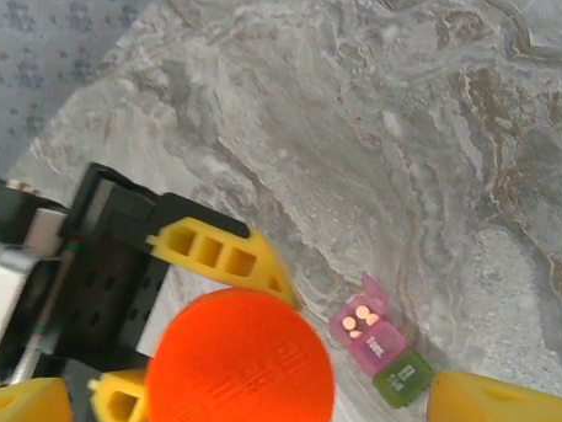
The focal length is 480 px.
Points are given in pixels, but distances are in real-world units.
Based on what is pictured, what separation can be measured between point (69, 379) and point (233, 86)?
0.452 m

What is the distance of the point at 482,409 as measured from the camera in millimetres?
76

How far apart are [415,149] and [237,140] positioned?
0.193 metres

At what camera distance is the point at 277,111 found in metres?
0.536

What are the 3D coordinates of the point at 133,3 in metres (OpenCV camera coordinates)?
(-0.236, -0.333, 0.751)

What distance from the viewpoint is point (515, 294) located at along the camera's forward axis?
1.257ft

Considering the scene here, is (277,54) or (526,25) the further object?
(277,54)

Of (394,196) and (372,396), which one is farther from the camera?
(394,196)

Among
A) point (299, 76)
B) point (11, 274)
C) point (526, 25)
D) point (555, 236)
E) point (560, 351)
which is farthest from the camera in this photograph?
point (299, 76)

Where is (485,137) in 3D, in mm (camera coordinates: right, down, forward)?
(180, -66, 440)

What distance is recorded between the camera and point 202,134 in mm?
564

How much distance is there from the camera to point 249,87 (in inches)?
22.22

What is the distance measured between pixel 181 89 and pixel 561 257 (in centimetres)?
45.0

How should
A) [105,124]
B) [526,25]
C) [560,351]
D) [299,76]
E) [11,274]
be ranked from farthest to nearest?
1. [105,124]
2. [299,76]
3. [526,25]
4. [560,351]
5. [11,274]

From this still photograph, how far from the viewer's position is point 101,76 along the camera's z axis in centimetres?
67.8

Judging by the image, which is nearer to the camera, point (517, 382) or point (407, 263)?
point (517, 382)

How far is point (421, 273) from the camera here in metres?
0.415

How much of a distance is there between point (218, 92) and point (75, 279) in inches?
17.03

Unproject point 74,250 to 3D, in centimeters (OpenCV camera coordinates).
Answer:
(-8.2, 1.6, 18.5)

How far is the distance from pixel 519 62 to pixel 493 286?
21.2cm

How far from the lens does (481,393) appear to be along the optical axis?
0.082 m

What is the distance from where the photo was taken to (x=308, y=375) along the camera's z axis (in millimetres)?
126

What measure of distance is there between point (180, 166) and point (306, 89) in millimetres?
169
